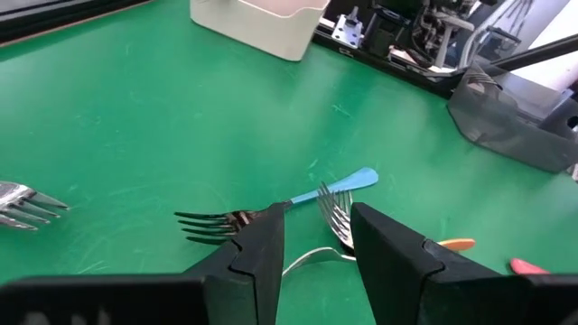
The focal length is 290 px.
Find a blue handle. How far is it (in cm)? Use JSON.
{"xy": [364, 177], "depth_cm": 29.2}
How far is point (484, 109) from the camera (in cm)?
40.4
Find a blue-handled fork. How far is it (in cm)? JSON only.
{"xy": [211, 228], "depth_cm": 19.9}
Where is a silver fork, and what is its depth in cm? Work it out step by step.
Position in the image: (23, 201)
Edges: (26, 229), (35, 190)
Apparent size = sqrt((35 - 26)^2 + (229 - 190)^2) = 40 px
Real size ≈ 2.3 cm
Distance from the camera = focal length * real size / apparent size = 290 * 2.3 / 40 = 16.7 cm
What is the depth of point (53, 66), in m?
0.267
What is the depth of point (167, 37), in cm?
37.1
